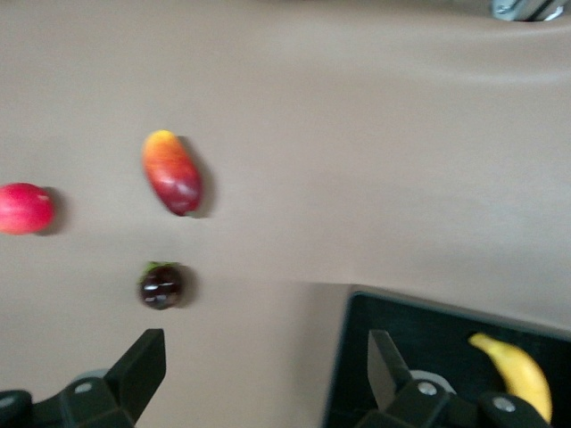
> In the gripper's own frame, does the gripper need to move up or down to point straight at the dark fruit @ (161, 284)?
down
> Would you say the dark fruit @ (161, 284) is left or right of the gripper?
left
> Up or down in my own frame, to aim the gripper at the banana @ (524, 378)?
down
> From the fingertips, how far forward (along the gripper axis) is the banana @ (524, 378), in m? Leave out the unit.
0.226
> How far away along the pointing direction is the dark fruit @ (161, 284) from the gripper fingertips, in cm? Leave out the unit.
28.4
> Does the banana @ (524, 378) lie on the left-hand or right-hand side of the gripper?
right
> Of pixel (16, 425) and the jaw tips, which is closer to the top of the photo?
the jaw tips
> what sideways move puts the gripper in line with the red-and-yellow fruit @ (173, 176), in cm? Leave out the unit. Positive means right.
-13.8
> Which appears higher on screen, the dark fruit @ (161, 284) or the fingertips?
the dark fruit @ (161, 284)
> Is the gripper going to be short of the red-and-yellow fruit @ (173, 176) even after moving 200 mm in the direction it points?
yep
